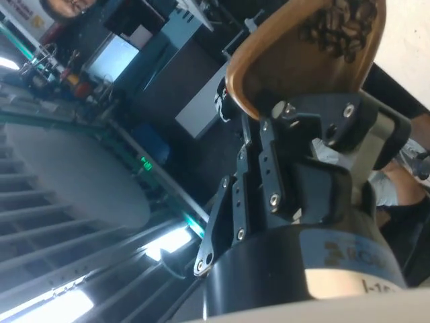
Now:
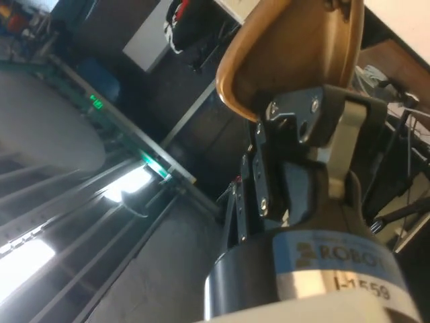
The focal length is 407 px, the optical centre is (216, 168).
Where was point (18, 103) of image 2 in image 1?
[76, 161]
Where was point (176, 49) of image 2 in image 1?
[224, 118]
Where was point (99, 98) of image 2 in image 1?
[149, 160]
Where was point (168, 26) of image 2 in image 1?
[218, 98]
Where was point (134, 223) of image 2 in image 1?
[172, 283]
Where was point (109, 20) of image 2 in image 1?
[165, 91]
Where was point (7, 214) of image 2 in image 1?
[54, 263]
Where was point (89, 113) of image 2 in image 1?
[139, 173]
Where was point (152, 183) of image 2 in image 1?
[192, 245]
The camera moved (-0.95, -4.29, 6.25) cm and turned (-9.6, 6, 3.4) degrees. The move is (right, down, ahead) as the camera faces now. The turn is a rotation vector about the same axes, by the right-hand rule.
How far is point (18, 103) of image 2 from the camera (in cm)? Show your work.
In image 1: (76, 161)
Lens distortion: small
Without the rotation = (76, 161) rotated by (9.6, -6, -3.4) degrees = (21, 100)
Parallax in x = 21 - 18 = 3 px, too small to triangulate
Estimated depth ≈ 349.8 cm
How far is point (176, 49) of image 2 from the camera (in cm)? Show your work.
In image 1: (224, 118)
Lens distortion: small
Without the rotation = (224, 118) rotated by (9.6, -6, -3.4) degrees = (176, 47)
Parallax in y = 47 - 49 = -2 px, too small to triangulate
Estimated depth ≈ 250.7 cm
